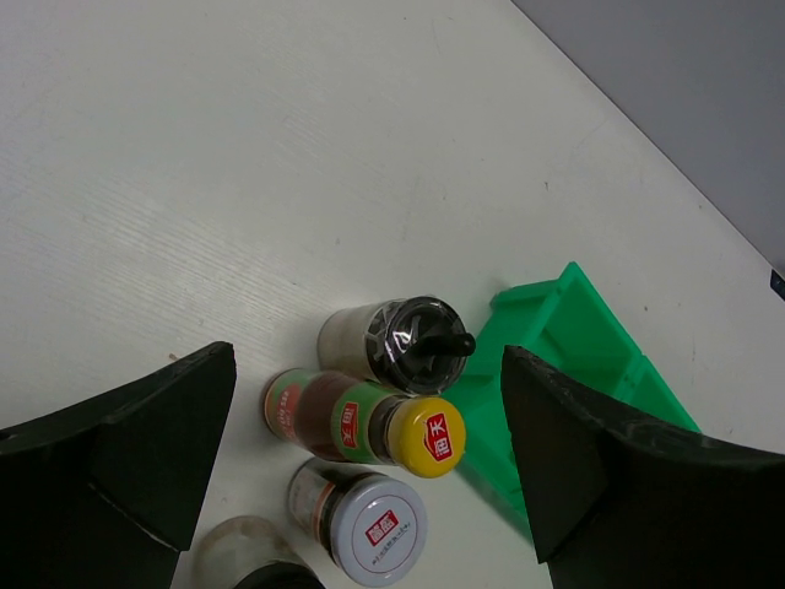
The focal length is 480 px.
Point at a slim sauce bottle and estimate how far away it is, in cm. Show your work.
Position in the image: (341, 417)
Edges: (352, 462), (372, 382)
Size in the image = √((372 − 352)² + (462 − 382)²) = 82 px
Actual size ≈ 4.0 cm
Depth = focal length × actual size / size in the image = 480 × 4.0 / 82 = 23.4 cm
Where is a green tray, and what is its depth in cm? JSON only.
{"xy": [597, 342], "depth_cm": 45.7}
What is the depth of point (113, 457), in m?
0.084
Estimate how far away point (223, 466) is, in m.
0.335
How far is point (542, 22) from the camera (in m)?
0.537
